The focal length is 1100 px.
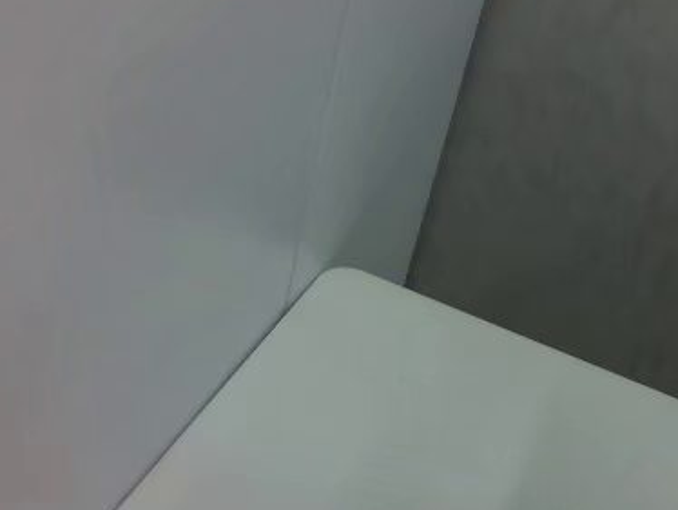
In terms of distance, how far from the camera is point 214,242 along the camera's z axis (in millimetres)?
609

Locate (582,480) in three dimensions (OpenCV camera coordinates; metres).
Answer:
(0.157, 0.145, 0.706)

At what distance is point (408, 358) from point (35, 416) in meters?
0.343

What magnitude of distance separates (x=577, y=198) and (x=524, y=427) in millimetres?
421

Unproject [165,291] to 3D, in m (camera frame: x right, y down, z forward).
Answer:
(-0.089, 0.019, 0.570)

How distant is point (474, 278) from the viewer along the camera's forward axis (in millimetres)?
1196

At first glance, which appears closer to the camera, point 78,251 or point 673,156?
point 78,251

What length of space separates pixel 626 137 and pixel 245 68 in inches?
23.18

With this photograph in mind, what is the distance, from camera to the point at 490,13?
1.038 metres

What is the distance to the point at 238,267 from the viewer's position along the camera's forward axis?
26.06 inches

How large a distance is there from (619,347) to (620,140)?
243 millimetres

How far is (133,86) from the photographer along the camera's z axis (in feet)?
1.518

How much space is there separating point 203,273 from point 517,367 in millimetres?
280

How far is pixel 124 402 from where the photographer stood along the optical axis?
57.1cm

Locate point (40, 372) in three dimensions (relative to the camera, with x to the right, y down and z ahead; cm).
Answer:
(-12.8, 5.1, 47.6)

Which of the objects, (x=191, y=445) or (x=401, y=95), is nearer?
(x=191, y=445)

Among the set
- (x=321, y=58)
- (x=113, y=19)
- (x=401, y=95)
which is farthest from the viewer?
(x=401, y=95)

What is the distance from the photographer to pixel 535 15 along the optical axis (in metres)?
1.025

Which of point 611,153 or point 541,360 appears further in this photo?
point 611,153

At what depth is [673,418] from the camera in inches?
30.50

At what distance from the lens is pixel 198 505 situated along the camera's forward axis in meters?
0.630

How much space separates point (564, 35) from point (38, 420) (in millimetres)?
690

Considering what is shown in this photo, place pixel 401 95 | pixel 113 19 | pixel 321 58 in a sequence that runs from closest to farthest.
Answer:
pixel 113 19, pixel 321 58, pixel 401 95
